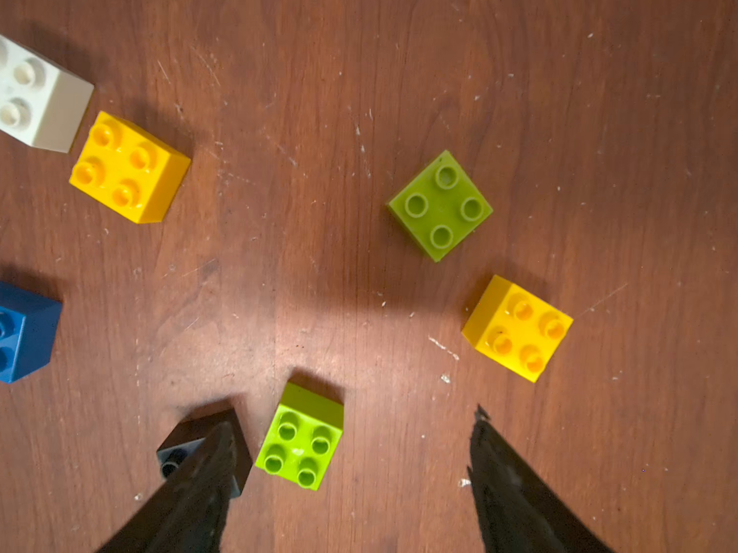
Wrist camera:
Compared with the lime green brick at (300,436), the olive green brick at (439,205) sits to the right in the photo.
In image terms, the vertical direction the lime green brick at (300,436) must move to reach the olive green brick at (439,205) is up.
